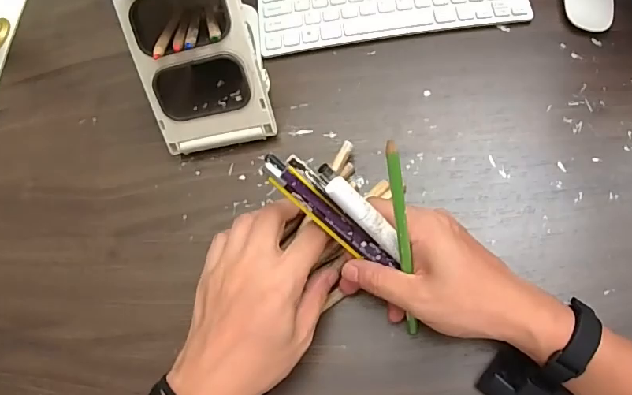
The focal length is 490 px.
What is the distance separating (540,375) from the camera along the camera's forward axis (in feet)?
0.997

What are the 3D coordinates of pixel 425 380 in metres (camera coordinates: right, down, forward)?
(0.086, 0.148, 0.362)

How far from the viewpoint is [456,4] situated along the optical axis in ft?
1.481

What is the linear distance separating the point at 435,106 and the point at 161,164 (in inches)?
10.74

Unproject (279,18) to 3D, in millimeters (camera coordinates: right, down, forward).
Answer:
(-39, -185, 478)

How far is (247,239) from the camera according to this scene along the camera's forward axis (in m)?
0.349

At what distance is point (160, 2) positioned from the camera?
414mm

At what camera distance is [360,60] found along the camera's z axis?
0.462 meters

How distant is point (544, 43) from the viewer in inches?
17.13

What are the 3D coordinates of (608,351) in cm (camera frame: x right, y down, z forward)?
(19.8, 10.8, 27.6)

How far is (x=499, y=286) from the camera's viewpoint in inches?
11.68

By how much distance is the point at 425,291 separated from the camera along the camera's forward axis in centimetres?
31.1

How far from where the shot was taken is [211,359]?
0.309 m
